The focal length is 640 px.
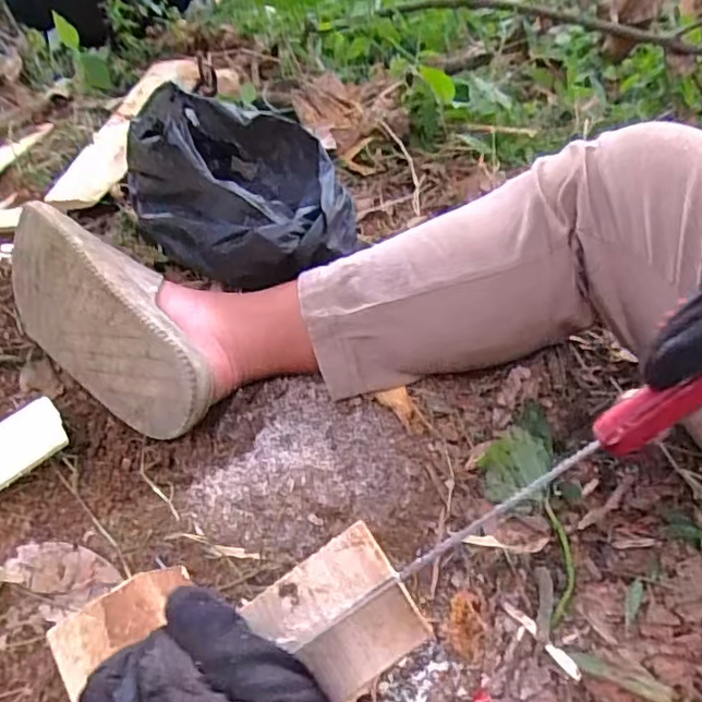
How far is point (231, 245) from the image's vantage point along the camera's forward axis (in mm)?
650

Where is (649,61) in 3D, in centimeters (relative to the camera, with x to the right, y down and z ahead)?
(53.8, -52.2, 116.9)

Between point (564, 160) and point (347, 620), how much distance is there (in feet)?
1.50

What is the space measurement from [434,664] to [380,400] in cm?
23.5

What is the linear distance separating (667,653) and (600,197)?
356 mm

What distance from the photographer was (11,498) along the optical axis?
53.5 centimetres

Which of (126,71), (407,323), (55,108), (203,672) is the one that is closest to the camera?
(203,672)

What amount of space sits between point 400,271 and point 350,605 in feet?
1.06

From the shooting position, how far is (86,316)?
577mm

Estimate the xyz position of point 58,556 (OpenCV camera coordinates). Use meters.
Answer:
(-0.234, 0.164, 0.502)

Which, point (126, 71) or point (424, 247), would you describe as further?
point (126, 71)

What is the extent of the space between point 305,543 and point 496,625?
160mm

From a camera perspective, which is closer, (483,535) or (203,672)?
(203,672)

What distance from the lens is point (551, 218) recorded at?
0.56 meters

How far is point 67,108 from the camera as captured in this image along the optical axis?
1.07 metres

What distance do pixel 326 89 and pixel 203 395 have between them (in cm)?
61.3

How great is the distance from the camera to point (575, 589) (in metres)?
0.49

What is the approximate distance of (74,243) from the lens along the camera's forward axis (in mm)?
589

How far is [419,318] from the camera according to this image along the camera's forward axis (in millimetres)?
579

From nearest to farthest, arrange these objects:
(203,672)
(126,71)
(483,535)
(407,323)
(203,672), (483,535), (407,323), (126,71)

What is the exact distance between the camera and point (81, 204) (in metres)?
0.79

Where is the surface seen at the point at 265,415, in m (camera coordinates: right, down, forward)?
(-0.082, 0.062, 0.605)
